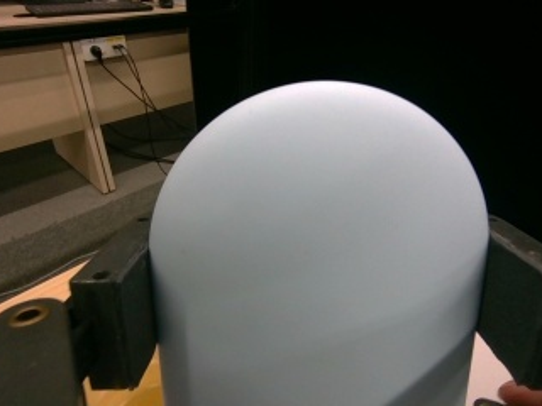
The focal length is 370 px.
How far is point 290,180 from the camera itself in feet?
0.232

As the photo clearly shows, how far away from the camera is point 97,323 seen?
0.070 m

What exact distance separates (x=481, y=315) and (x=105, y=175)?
1.815 meters

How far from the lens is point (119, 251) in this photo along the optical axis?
79 millimetres

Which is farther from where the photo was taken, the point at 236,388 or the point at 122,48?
the point at 122,48

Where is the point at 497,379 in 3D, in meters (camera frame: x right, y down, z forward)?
(0.204, 0.160, 0.323)

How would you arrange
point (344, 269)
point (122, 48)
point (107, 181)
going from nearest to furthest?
point (344, 269), point (122, 48), point (107, 181)

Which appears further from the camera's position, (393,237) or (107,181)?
(107,181)

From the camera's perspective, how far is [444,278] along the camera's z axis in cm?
7.4

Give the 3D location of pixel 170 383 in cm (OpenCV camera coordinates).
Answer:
(-2.3, 4.1, 8.4)

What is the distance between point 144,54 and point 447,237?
1.756 meters

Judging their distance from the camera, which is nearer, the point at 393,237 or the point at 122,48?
the point at 393,237

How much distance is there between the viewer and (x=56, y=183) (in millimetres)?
1818

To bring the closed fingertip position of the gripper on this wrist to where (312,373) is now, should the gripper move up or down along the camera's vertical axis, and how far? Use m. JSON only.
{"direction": "down", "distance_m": 0.026}

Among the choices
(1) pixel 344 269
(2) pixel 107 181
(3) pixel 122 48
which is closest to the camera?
(1) pixel 344 269

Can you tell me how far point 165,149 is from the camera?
2.126m

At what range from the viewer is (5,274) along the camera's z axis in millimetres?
1316

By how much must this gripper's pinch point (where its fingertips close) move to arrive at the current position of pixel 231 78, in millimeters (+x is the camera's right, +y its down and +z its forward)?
(-161, -474, 1268)

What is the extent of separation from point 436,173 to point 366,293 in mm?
29

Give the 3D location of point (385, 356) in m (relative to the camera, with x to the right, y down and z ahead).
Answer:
(0.023, 0.030, 0.072)

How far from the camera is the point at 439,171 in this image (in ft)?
0.246

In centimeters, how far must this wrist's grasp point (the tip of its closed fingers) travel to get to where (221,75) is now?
137.7

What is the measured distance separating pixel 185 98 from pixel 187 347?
1.899m

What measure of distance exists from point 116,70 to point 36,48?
0.287 meters

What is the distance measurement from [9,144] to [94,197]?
0.404m

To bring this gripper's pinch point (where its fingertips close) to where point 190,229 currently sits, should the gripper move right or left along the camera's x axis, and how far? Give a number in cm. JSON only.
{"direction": "left", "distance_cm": 2.9}

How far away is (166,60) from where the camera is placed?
1683mm
